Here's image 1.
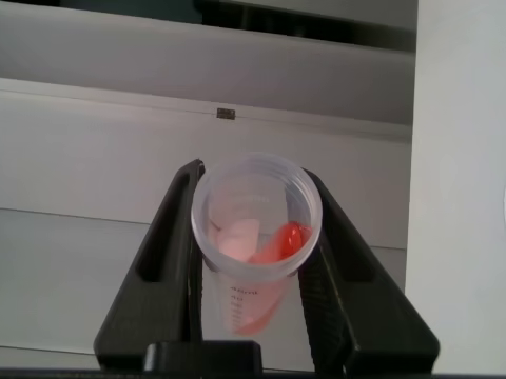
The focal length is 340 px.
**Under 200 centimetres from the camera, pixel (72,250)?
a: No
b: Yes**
b

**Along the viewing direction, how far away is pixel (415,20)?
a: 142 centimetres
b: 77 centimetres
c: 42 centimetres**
a

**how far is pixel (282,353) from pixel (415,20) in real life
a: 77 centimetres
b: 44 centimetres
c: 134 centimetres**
c

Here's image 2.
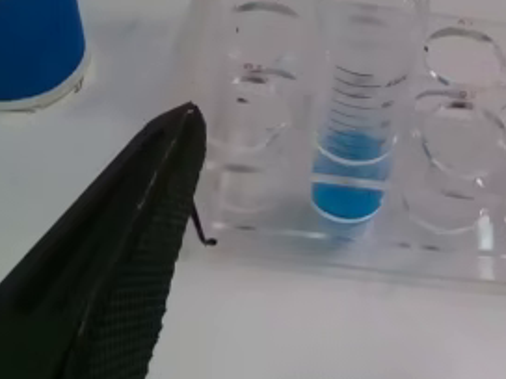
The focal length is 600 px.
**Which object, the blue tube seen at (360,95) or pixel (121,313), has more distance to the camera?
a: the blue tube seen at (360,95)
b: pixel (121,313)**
a

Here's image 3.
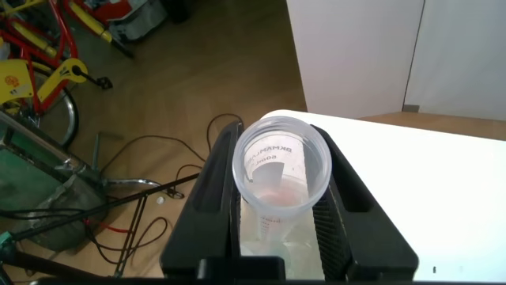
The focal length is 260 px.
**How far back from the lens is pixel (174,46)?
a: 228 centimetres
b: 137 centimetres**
a

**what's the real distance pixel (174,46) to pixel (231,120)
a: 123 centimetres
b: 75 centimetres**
a

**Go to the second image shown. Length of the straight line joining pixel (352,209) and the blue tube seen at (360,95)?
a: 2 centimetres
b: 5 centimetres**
b

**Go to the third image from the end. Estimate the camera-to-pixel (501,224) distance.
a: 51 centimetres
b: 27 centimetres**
b

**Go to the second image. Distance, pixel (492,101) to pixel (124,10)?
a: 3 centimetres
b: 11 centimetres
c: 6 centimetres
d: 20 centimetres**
d

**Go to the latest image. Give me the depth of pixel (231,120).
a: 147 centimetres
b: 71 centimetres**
a

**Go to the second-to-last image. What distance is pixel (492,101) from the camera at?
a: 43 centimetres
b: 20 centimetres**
b

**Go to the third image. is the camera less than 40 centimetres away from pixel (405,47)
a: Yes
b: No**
b

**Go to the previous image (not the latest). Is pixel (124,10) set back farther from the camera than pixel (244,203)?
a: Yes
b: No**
a

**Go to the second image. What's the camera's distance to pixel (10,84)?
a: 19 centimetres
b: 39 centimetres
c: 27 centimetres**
c

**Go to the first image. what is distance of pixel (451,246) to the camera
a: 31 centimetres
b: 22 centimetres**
a

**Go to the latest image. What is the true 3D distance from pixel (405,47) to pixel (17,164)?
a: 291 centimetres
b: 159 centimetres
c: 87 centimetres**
b

